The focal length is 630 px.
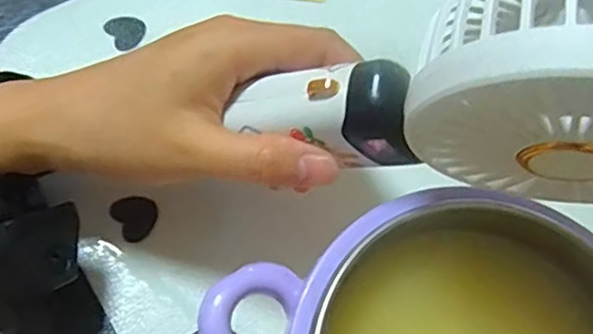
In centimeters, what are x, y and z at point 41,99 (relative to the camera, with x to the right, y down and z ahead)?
(-9.7, -2.6, 23.7)

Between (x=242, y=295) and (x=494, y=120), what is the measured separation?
0.316 feet

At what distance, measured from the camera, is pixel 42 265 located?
22.9 centimetres

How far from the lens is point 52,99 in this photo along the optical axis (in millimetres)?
237

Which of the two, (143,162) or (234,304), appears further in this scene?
(143,162)

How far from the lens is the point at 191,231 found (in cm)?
28.9

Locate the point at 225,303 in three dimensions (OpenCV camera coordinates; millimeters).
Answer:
(-23, 43, 204)

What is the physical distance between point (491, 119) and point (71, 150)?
0.492 feet

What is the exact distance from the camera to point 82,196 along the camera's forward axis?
0.286 metres

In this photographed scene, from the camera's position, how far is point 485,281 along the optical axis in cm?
23.1

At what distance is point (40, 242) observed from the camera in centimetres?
22.8

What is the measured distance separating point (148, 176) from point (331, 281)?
80 millimetres

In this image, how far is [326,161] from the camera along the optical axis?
21.7 cm

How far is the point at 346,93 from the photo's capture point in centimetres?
20.4

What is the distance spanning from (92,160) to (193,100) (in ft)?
0.146

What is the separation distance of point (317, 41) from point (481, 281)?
106 millimetres

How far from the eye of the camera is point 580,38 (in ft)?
0.452

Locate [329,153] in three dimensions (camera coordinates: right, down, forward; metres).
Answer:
(0.012, -0.005, 0.218)

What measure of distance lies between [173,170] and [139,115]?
2.4 centimetres
